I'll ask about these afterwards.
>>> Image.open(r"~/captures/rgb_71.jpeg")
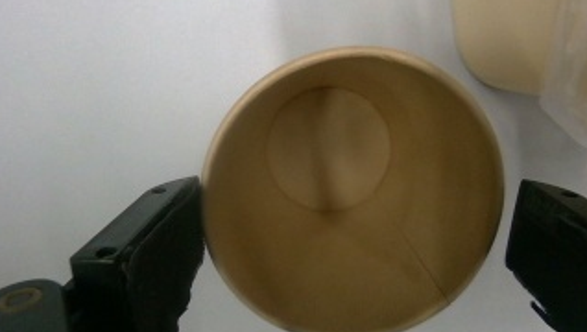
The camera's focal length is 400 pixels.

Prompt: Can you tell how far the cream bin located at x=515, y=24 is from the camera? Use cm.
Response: ~11.0cm

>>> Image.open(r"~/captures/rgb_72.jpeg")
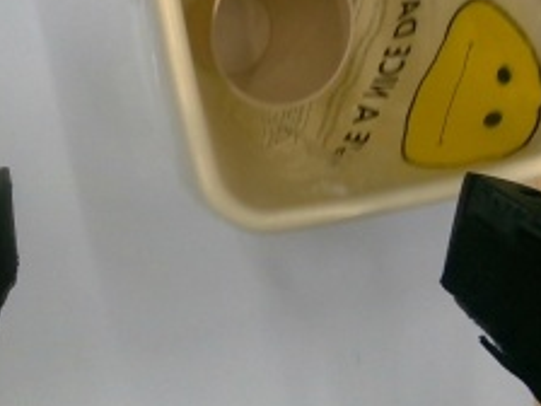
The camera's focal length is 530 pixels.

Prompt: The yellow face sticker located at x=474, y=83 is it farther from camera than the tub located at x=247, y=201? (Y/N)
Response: Y

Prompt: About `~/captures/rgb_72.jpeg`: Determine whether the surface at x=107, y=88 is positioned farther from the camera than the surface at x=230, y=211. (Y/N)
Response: Y

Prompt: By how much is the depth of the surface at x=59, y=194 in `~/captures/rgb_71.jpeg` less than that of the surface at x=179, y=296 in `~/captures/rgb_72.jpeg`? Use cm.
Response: 16.9cm

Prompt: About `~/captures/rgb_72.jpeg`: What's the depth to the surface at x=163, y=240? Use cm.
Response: ~34.2cm

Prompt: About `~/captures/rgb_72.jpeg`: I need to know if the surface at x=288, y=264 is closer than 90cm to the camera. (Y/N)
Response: Y

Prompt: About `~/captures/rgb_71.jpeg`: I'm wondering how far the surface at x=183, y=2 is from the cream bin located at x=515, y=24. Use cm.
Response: ~12.1cm

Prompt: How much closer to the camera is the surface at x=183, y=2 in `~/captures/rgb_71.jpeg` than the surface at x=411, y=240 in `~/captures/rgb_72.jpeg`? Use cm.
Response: 22.5cm

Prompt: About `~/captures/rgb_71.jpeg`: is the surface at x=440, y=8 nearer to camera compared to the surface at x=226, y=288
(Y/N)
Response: Y

